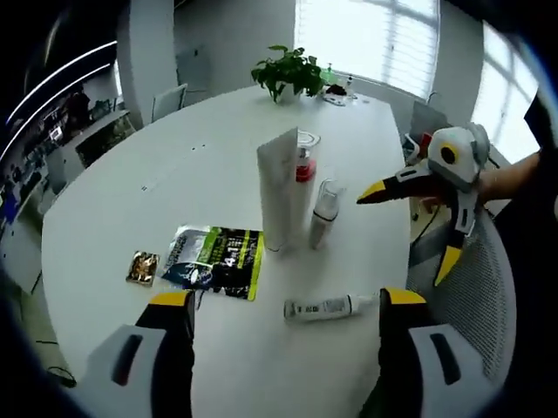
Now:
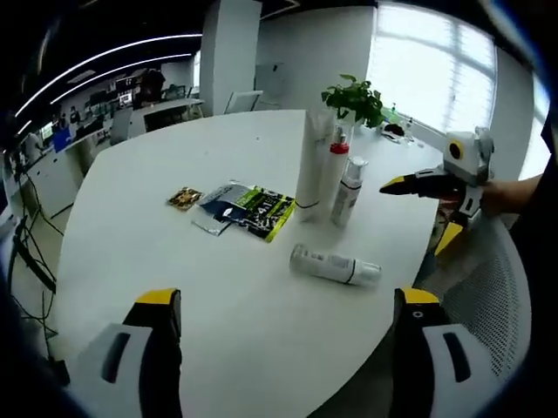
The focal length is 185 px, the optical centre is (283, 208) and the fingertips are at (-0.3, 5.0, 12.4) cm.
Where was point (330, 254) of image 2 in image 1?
[323, 300]
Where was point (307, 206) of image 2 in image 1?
[280, 247]
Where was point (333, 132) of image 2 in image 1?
[295, 158]
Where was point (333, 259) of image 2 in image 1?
[328, 305]
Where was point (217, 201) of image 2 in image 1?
[178, 265]
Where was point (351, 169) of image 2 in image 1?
[325, 197]
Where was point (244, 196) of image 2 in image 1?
[204, 246]
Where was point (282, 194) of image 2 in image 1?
[243, 229]
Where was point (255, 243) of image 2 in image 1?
[238, 306]
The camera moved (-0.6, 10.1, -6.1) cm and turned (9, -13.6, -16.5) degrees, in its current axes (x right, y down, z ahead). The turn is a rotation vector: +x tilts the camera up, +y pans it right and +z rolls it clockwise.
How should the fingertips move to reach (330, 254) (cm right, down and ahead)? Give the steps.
Same point in image 1: (323, 300)
Lens distortion: too large to triangulate
Estimated depth ~ 23.2 cm
Right of the camera ~ 6.1 cm
Down from the camera ~ 6.0 cm
From the fingertips = (right, down, depth) - fingertips = (6.1, 6.0, 23.2) - (-0.3, 5.0, 12.4) = (6.4, 1.0, 10.8) cm
Between the fingers? no
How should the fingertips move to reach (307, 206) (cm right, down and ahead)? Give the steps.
Same point in image 1: (280, 247)
Lens distortion: small
Corrected for the turn = (280, 247) rotated by (-9, 13.6, 16.5) degrees = (309, 283)
Shift in y = 283 - 206 = 77 px
Pixels from centre = 283 - 208 = 75 px
Depth = (focal length * move down - pixels from centre * move ahead) / shift = (185 * 10.1 - 75 * (-6.1)) / 77 = (1868.5 - (-457.5)) / 77 = 2326 / 77 = 30.2 cm
Right of the camera = (x - centre x) * depth / focal length = (307 - 283) * 30.2 / 185 = 3.9 cm
Down from the camera = (y - centre y) * depth / focal length = (206 - 208) * 30.2 / 185 = -0.3 cm
From the fingertips = (right, down, depth) - fingertips = (3.9, -0.3, 30.2) - (-0.3, 5.0, 12.4) = (4.2, -5.3, 17.8) cm
Between the fingers? no
